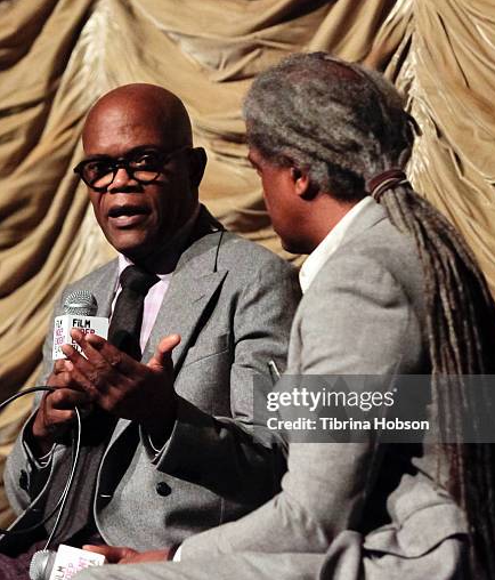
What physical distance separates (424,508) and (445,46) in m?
4.13

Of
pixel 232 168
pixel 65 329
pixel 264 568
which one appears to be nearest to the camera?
pixel 264 568

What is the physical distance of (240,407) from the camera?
525 cm

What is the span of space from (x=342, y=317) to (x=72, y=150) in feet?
15.6

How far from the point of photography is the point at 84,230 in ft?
28.1

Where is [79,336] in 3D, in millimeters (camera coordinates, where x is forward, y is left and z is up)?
(4456, 295, -81)

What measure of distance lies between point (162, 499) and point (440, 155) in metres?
2.82

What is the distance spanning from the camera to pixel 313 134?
172 inches

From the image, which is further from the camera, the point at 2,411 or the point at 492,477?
the point at 2,411

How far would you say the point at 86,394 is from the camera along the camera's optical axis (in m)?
5.03

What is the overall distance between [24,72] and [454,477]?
5.02 m

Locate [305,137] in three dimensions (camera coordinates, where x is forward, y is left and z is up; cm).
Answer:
(439, -10, 26)

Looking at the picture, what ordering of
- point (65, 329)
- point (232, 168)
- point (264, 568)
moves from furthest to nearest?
point (232, 168) > point (65, 329) > point (264, 568)

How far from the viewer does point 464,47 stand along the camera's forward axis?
7.71 meters

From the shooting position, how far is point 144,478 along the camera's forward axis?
5.23 meters

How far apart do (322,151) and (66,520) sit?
1.33 meters

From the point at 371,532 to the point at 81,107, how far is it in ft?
16.0

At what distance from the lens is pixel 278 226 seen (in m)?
4.56

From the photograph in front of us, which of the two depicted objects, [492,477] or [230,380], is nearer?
[492,477]

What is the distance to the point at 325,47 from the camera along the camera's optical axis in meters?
7.99

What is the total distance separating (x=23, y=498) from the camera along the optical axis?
5.69 meters

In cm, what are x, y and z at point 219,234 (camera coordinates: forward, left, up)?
(587, 6, 13)

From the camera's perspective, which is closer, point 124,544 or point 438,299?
point 438,299
